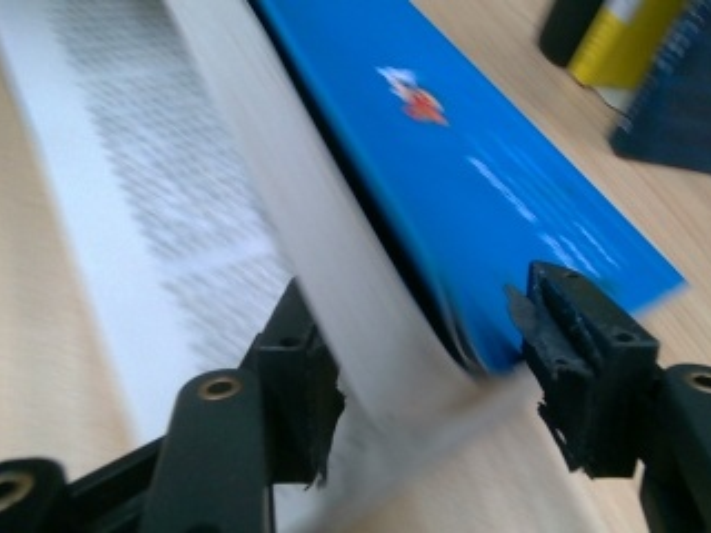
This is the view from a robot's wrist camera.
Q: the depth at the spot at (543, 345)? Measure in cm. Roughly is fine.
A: 8
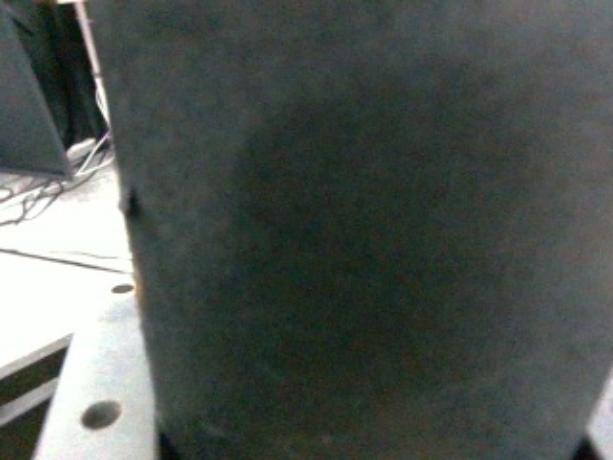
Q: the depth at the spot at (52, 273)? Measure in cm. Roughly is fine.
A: 106
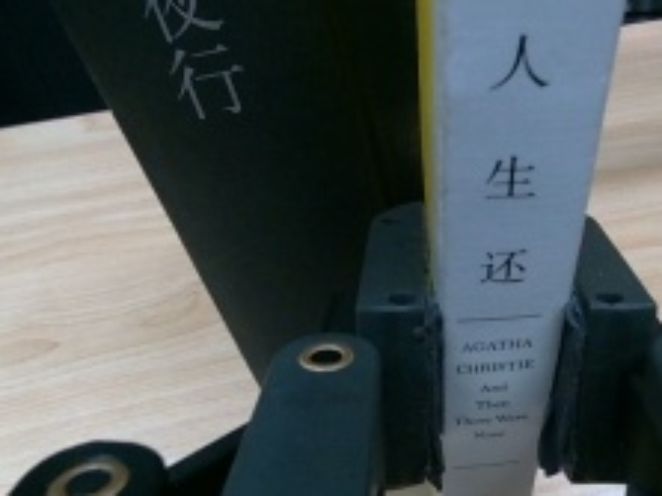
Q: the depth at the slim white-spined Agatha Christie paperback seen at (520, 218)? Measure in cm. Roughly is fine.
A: 7
